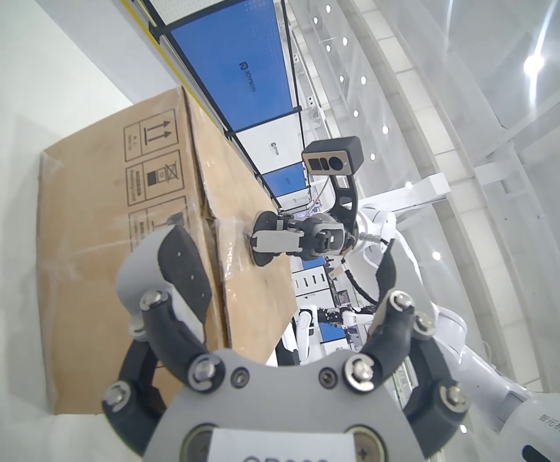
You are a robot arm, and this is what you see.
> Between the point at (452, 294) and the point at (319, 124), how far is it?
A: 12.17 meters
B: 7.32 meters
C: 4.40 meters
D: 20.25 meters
B
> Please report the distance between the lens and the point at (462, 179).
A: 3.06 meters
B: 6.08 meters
B
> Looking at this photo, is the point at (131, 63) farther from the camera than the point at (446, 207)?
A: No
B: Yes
A
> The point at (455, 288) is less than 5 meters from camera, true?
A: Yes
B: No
B
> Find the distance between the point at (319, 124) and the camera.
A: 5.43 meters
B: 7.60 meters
B
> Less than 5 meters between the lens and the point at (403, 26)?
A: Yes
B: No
B
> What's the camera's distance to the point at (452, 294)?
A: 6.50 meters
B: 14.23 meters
A
